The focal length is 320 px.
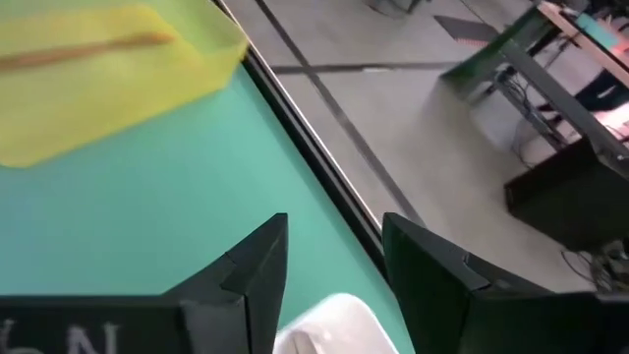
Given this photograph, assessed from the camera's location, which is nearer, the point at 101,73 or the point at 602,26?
the point at 101,73

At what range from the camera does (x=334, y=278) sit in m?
0.312

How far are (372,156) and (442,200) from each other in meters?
0.479

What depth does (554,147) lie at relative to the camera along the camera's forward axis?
2459mm

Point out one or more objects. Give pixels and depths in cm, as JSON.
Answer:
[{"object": "white tray", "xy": [329, 329], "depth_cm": 20.4}]

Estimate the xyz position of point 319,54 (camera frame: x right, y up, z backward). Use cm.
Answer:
(5.0, 79.5, -212.4)

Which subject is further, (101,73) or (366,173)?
(366,173)

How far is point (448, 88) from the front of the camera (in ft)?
8.766

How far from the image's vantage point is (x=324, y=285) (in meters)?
0.303

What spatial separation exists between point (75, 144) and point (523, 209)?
92.29 inches

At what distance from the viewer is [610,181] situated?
170.0cm

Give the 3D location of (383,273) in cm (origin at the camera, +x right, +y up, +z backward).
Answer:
(7.5, -10.4, -33.5)

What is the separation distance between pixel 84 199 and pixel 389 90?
2194 millimetres

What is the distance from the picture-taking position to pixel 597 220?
1901 millimetres

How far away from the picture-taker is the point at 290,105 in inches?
15.76

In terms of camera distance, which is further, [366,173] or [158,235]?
[366,173]

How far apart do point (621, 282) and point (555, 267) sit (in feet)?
2.089

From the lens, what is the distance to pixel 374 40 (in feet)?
8.449
